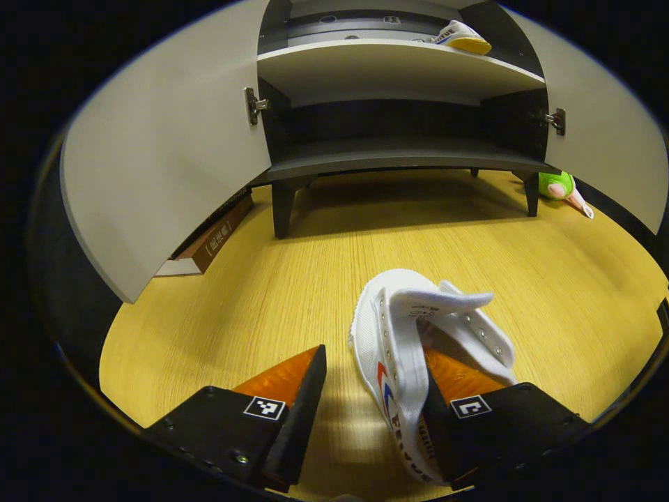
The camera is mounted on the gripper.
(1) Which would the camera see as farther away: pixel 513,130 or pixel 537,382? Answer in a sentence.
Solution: From the camera's viewpoint, the farther of pixel 513,130 and pixel 537,382 is pixel 513,130.
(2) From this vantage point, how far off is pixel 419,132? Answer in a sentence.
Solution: From the lens, pixel 419,132 is about 0.425 metres away.
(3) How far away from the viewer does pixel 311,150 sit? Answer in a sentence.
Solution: The depth at pixel 311,150 is 0.339 metres.
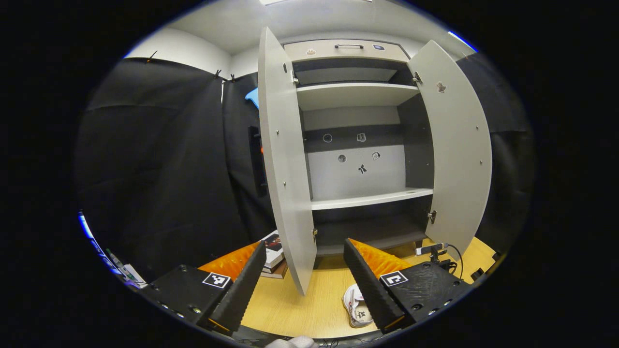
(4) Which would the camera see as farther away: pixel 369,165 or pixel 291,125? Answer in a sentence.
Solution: From the camera's viewpoint, the farther of pixel 369,165 and pixel 291,125 is pixel 369,165.
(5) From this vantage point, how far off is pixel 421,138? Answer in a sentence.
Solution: From the lens, pixel 421,138 is about 0.489 metres away.
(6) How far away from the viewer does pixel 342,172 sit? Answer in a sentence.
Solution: The depth at pixel 342,172 is 0.709 metres.
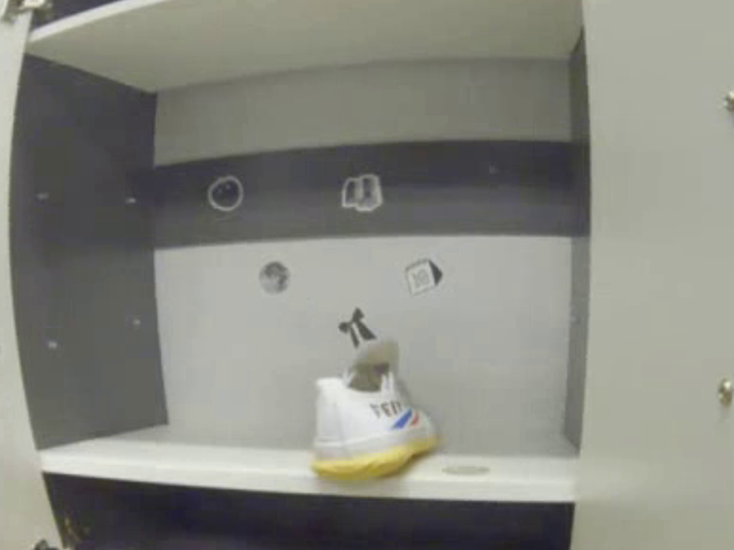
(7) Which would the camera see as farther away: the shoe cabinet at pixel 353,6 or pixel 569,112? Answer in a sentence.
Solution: From the camera's viewpoint, the farther of the shoe cabinet at pixel 353,6 and pixel 569,112 is pixel 569,112.
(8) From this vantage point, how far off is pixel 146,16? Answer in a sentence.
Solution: From the lens, pixel 146,16 is about 0.480 metres away.
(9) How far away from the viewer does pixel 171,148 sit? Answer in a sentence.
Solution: The depth at pixel 171,148 is 0.725 metres.
